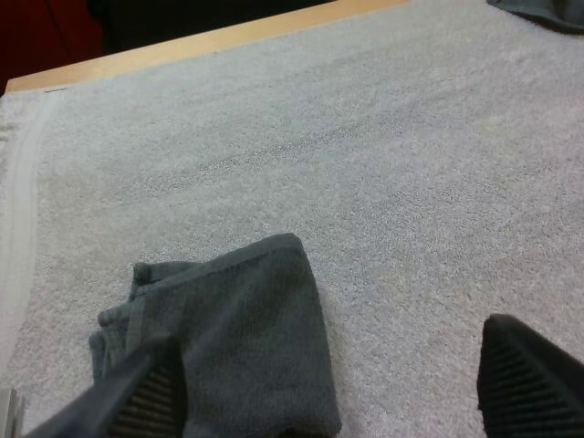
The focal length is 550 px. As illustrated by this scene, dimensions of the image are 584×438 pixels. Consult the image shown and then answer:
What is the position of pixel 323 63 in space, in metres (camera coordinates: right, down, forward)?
(0.017, -0.141, 0.479)

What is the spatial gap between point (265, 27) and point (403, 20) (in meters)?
0.129

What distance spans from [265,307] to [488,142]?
20.3 cm

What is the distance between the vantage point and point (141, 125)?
0.439 m

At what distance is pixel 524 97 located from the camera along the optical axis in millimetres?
418

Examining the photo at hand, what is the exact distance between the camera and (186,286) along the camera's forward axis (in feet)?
1.002

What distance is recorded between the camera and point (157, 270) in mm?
326

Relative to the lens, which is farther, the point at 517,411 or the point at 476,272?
the point at 476,272

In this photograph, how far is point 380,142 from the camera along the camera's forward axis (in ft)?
1.309

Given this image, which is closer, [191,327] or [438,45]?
[191,327]

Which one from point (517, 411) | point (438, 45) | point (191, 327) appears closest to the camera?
point (517, 411)

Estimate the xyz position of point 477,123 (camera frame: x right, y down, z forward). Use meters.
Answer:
(0.125, -0.075, 0.403)

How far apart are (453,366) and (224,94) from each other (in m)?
0.290

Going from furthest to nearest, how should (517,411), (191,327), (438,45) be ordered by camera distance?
(438,45)
(191,327)
(517,411)

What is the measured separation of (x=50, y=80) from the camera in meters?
0.502

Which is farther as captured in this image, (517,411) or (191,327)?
(191,327)

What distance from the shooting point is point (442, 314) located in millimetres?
298

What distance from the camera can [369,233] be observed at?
1.120 feet

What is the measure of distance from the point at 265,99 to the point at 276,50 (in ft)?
0.252

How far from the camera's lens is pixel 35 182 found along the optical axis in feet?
1.324

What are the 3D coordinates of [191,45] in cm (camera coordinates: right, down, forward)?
(-10.4, -16.8, 51.6)

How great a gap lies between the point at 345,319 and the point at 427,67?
25.2cm
